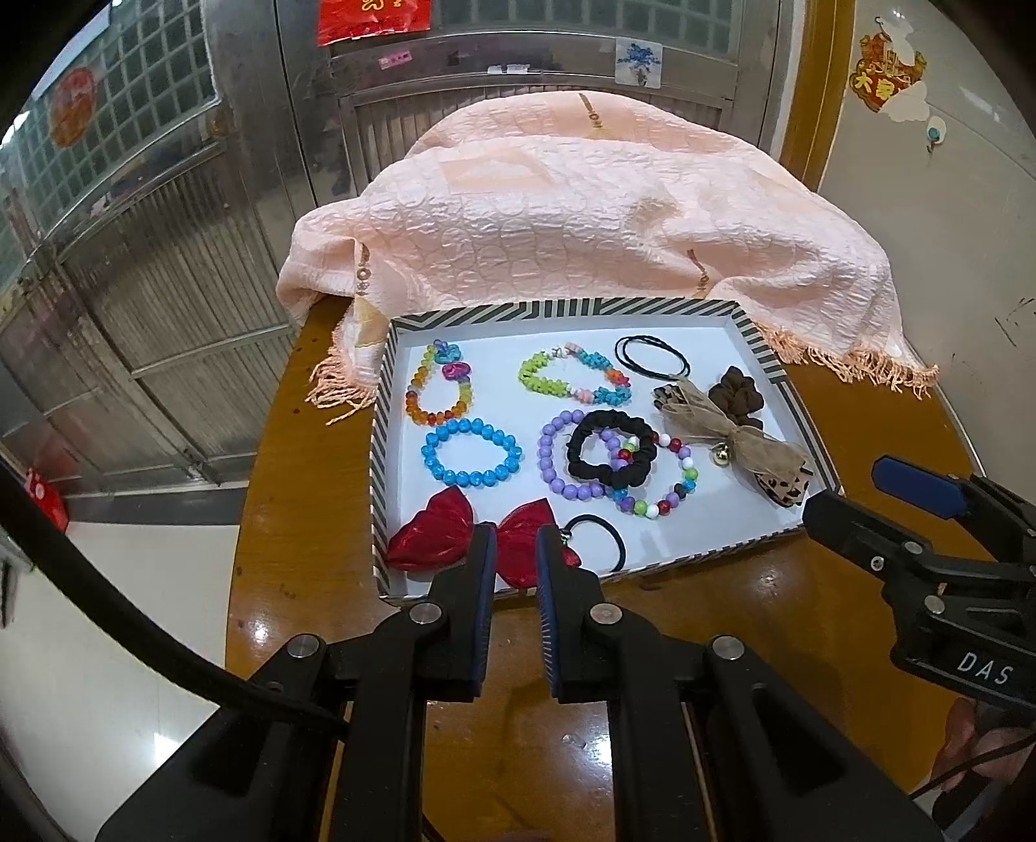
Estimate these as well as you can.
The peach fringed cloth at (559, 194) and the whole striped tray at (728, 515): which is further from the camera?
peach fringed cloth
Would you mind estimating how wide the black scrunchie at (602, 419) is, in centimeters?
5.9
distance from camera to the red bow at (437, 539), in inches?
8.9
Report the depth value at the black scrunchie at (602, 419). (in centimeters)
27.9
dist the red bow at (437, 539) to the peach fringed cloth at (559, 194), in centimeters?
30.1
